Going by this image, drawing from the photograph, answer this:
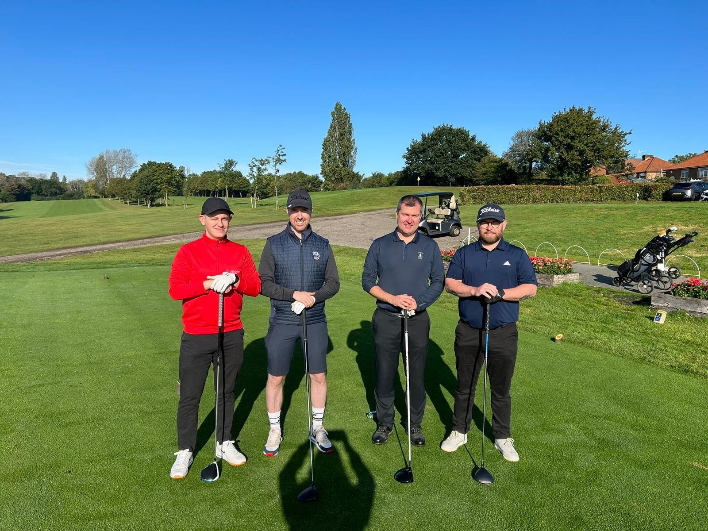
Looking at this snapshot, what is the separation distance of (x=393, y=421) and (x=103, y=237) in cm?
3352

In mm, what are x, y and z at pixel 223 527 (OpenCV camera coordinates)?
(-856, 1717, 2725)

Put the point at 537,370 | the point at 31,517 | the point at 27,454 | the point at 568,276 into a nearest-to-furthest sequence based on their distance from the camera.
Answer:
the point at 31,517 → the point at 27,454 → the point at 537,370 → the point at 568,276

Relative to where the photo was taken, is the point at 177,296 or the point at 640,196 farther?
the point at 640,196

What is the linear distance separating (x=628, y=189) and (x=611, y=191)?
1.12m

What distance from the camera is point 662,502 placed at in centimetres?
304

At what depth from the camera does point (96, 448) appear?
3508mm

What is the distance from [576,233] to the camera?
22016mm

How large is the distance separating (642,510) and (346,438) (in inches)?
90.9

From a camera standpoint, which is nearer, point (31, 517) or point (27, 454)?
point (31, 517)

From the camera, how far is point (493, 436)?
13.2ft

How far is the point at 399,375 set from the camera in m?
5.51

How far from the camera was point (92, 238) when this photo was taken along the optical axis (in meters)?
30.6

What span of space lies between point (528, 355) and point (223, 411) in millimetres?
4370

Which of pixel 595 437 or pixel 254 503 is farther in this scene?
pixel 595 437

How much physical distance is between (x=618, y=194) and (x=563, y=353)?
33701 millimetres

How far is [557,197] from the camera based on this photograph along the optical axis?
36.6 meters

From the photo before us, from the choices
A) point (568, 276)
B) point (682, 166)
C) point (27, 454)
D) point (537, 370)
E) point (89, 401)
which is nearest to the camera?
point (27, 454)

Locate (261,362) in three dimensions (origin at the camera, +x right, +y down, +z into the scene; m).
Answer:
(-1.25, 1.30, 5.59)

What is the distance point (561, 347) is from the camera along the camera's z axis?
6477 mm

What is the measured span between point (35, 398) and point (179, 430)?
2132mm

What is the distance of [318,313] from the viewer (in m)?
3.79

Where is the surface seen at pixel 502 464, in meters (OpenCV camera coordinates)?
(1.25, 1.68, 3.51)
